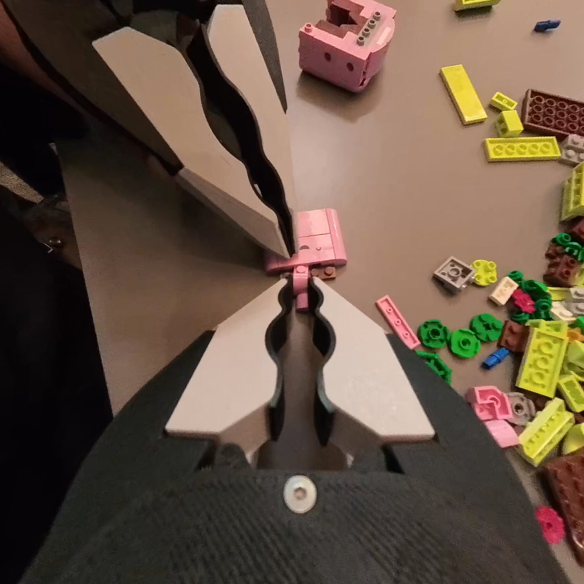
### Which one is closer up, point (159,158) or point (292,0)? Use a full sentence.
Depth-wise, of point (159,158) and point (292,0), the nearer is point (159,158).

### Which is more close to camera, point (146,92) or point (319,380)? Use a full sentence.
When point (146,92) and point (319,380) are compared by distance to the camera, the closer is point (319,380).

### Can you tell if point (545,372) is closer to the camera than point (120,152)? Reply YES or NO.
YES.

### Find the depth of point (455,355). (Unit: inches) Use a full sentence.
Looking through the camera, point (455,355) is about 5.8 inches away.

